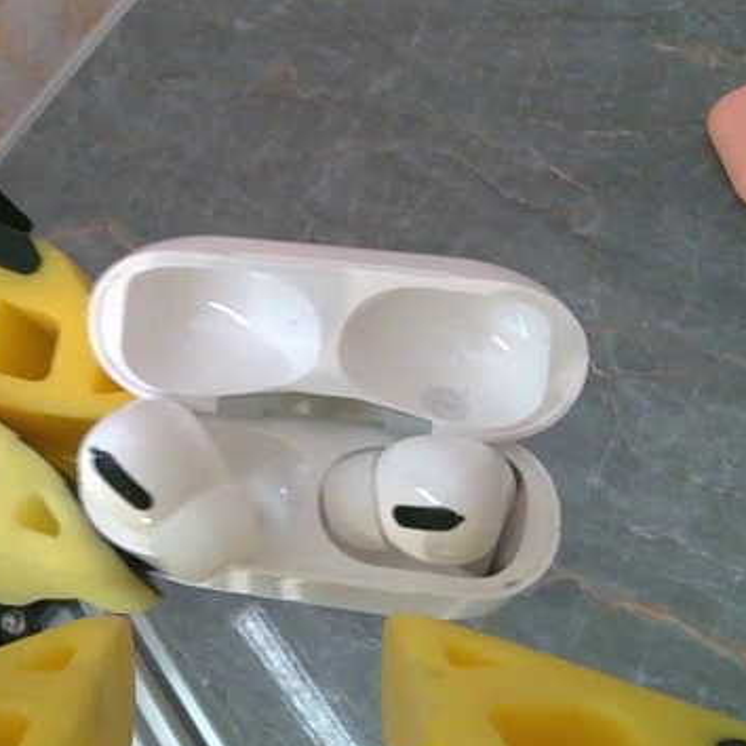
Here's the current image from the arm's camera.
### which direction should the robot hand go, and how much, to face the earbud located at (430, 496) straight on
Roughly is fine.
right by 2 cm; up by 1 cm

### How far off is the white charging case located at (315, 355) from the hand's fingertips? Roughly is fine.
4 cm

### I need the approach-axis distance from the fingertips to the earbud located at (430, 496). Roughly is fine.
1 cm

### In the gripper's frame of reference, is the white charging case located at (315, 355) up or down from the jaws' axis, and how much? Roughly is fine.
up by 3 cm

